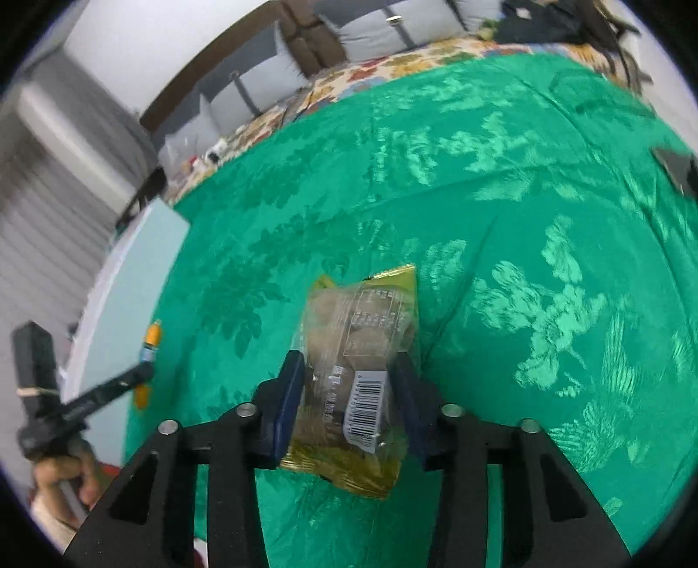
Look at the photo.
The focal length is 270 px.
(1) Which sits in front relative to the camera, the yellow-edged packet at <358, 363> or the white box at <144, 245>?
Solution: yellow-edged packet
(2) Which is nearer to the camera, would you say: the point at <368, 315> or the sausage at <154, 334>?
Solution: point at <368, 315>
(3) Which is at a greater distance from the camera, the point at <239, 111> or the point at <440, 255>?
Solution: point at <239, 111>
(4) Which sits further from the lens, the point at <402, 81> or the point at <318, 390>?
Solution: point at <402, 81>
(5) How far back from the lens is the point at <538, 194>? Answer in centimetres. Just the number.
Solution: 16.2
